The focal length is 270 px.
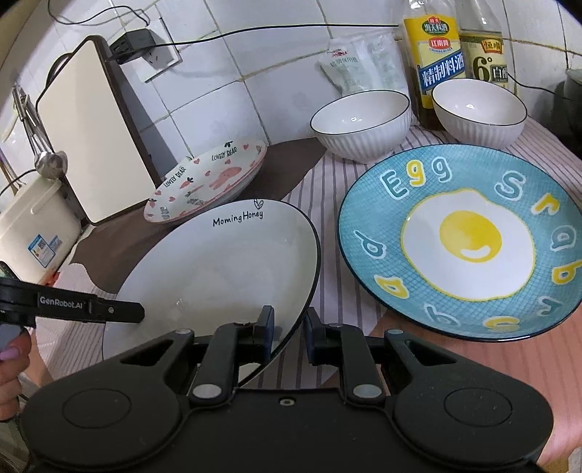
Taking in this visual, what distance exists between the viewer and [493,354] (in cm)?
11.0

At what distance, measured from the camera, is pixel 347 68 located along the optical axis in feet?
0.95

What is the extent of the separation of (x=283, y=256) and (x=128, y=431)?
157 millimetres

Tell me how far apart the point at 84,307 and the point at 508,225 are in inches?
12.21

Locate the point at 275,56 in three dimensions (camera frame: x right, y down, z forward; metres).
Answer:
(-0.016, -0.282, 0.316)

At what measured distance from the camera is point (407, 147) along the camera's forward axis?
281 mm

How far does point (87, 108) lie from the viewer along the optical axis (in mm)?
344

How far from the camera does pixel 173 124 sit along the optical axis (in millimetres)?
410

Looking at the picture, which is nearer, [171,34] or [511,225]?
[511,225]

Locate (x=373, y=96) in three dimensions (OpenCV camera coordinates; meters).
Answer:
(0.108, -0.193, 0.284)

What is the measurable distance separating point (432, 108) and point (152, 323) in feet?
1.27

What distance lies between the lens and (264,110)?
383 millimetres

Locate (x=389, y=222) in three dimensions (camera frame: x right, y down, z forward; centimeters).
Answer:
(8.1, -2.4, 20.0)

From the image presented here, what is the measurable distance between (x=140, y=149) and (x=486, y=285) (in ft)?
1.64

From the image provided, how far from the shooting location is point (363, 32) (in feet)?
0.88

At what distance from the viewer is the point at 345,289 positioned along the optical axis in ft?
0.60

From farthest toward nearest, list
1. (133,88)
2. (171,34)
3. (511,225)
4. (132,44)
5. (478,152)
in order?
1. (133,88)
2. (171,34)
3. (132,44)
4. (478,152)
5. (511,225)

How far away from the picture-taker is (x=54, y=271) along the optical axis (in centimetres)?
44.3

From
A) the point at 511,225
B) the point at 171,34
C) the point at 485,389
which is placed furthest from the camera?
the point at 171,34

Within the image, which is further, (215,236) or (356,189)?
(215,236)

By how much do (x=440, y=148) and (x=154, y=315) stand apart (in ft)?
0.95

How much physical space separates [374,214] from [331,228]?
4.2 centimetres

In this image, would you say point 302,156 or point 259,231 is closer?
point 259,231
